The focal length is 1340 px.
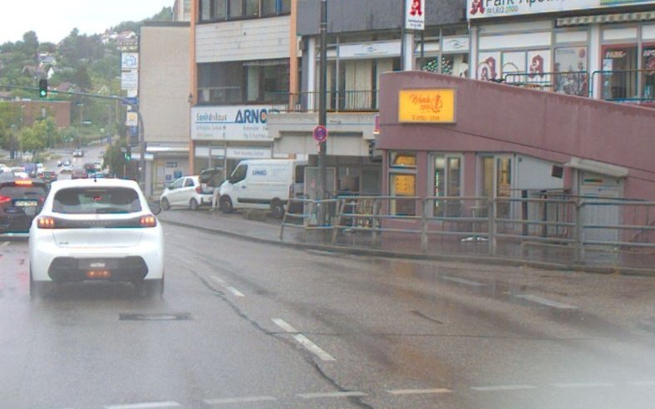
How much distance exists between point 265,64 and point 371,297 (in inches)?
1719

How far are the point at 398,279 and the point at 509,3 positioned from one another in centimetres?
2270

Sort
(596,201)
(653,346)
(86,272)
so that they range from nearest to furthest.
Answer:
(653,346) → (86,272) → (596,201)

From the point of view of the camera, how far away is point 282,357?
11.6 meters

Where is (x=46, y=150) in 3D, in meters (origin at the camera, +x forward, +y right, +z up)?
(15.50, -3.28, 0.60)

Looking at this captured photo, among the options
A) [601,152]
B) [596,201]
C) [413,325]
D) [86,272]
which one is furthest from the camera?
[601,152]

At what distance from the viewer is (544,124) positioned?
91.8 ft

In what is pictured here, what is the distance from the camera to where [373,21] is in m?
46.5

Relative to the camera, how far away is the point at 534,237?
2826 centimetres

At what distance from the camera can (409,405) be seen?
9.28 metres

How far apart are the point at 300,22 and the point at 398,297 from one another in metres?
32.6

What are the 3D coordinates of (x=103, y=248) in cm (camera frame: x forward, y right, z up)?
(1573, -265, -51)

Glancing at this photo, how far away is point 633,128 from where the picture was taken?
26311 mm

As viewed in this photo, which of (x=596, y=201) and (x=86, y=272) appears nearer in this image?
(x=86, y=272)

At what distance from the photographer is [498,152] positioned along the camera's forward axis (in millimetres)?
28866

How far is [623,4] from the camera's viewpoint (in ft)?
127

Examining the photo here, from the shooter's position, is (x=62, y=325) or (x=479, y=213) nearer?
(x=62, y=325)

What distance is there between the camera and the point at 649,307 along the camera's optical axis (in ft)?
54.9

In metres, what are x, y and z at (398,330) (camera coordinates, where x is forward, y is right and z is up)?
(13.85, 0.71, -1.21)

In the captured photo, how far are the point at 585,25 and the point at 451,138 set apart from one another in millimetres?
11828

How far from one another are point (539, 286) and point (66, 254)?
7.22m

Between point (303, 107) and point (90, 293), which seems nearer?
point (90, 293)

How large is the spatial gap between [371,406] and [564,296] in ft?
30.7
